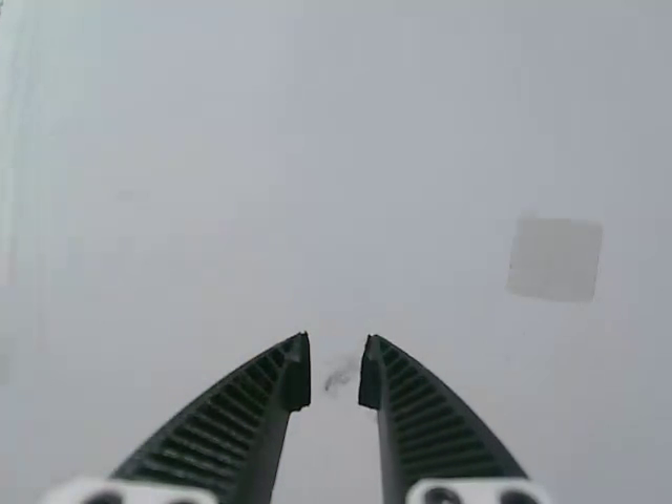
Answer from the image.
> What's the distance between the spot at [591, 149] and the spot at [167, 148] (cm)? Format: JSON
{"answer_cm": 37.7}
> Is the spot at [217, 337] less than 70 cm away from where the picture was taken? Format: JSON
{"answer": true}
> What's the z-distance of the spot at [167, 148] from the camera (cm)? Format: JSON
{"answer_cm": 47.0}
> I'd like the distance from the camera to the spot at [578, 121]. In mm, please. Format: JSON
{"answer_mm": 350}
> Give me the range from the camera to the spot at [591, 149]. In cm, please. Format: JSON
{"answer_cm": 34.5}
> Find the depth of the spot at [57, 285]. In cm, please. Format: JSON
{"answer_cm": 50.4}
